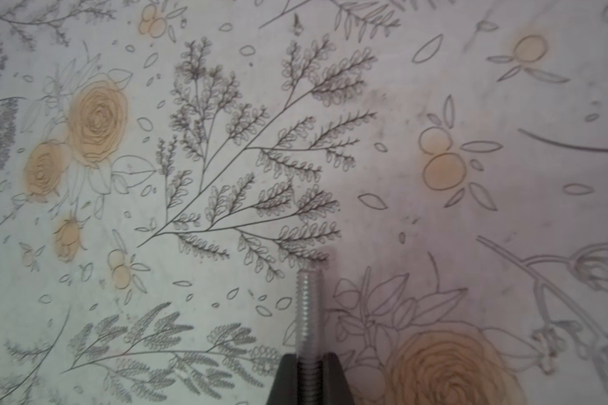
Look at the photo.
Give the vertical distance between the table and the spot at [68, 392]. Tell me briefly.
Measured up from the table, the spot at [68, 392] is at 0 centimeters.
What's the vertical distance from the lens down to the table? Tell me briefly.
The camera is 10 centimeters above the table.
